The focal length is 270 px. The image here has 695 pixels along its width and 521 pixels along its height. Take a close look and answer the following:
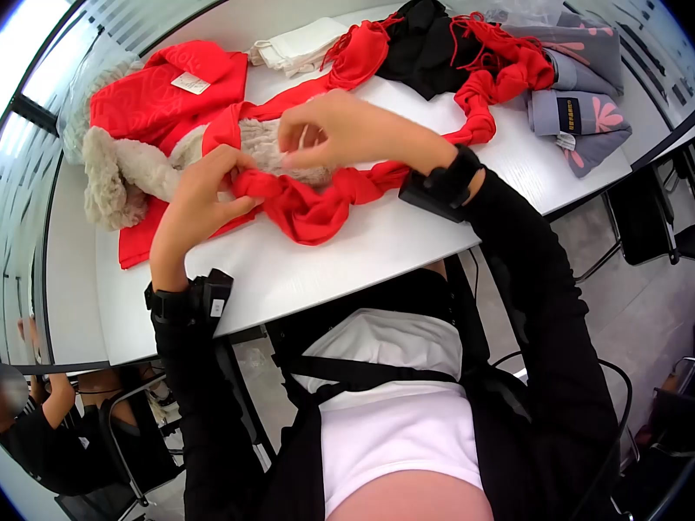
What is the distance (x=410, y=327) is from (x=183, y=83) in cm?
50.8

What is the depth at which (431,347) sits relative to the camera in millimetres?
341

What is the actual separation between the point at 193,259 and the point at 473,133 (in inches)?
14.89

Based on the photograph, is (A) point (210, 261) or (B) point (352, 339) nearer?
(A) point (210, 261)

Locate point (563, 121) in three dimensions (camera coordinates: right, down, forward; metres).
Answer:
(0.274, -0.174, 0.218)

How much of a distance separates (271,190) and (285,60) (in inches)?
9.28

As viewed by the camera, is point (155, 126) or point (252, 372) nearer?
point (155, 126)

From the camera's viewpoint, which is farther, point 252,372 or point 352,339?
point 252,372

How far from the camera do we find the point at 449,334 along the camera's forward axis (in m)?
0.384

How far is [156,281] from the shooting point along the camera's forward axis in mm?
207

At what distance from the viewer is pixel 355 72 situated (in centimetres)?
29.9

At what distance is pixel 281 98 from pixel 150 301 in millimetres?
310

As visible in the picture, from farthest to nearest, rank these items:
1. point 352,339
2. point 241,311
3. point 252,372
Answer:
1. point 252,372
2. point 352,339
3. point 241,311

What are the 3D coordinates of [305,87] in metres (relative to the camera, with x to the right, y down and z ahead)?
(-0.059, -0.246, 0.321)

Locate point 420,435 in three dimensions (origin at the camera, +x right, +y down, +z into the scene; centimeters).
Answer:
(6.2, 14.8, 18.5)

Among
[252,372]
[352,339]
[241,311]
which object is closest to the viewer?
[241,311]

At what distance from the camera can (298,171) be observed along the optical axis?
0.278 m

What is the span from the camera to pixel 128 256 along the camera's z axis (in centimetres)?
31.8

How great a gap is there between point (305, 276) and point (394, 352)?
15.4 cm

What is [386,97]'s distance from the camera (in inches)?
12.21

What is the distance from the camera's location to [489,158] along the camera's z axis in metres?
0.276

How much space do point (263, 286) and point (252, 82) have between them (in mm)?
344

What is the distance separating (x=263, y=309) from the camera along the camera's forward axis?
29.2 cm
